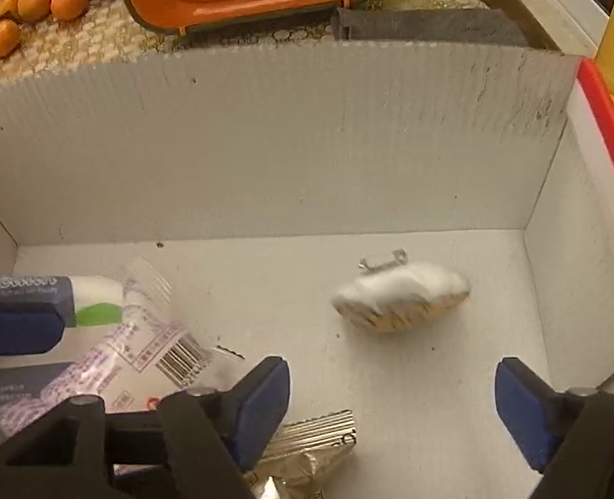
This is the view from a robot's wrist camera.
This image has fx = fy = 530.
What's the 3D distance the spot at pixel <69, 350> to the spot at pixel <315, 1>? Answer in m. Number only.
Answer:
0.272
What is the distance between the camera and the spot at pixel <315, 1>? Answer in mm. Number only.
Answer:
336
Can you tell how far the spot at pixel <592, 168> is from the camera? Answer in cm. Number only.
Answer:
15.7
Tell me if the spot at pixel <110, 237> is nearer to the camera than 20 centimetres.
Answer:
No.
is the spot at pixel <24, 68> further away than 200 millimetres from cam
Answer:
Yes.
